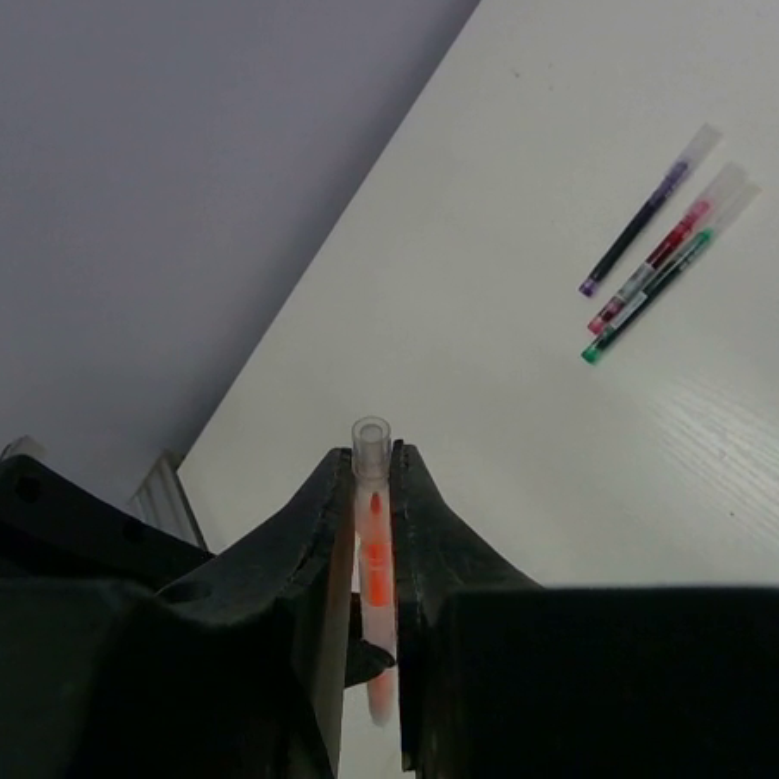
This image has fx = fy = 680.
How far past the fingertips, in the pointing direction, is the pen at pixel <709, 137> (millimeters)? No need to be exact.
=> Around 338 mm.
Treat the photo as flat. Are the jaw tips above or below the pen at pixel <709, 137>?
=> Below.
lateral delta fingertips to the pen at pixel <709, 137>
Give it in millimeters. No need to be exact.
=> Right 219 mm.
